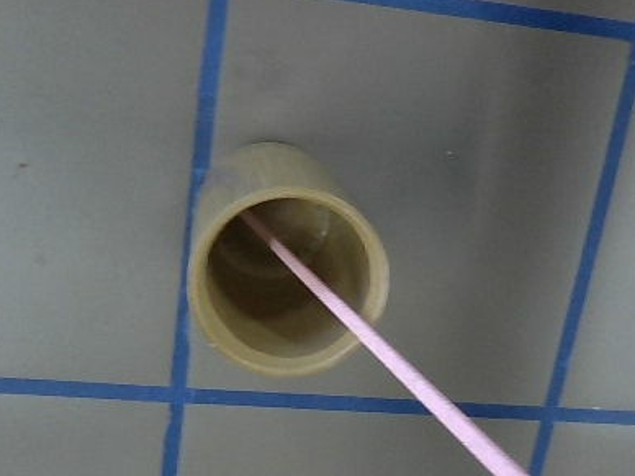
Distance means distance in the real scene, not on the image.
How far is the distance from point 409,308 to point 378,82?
134 mm

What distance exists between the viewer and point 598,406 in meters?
0.488

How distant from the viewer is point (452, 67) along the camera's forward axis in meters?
0.421

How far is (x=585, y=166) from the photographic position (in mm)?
445

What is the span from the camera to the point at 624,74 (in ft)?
1.426

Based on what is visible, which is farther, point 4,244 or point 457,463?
point 457,463

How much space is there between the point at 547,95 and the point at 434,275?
12.0 cm

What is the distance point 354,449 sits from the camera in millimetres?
473

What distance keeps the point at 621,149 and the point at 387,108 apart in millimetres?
142

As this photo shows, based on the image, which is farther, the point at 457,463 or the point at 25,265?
the point at 457,463

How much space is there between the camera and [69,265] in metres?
0.421

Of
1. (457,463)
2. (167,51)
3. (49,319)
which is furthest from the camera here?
(457,463)

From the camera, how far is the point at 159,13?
1.296 ft

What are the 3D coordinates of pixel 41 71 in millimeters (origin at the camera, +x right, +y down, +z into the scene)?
(-141, -86, 395)

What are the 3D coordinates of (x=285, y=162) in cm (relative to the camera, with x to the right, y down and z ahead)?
(-1.5, -3.5, 36.0)

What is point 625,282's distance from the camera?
46.8 centimetres

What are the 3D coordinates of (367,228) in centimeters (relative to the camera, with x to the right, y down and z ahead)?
(2.0, -0.4, 30.7)

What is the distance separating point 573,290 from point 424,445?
0.134 meters

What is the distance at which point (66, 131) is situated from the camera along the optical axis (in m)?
0.403

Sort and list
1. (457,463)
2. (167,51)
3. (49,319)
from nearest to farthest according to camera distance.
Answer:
(167,51)
(49,319)
(457,463)

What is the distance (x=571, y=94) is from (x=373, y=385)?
8.10 inches

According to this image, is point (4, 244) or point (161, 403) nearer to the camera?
point (4, 244)

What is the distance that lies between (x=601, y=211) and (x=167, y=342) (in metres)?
0.267
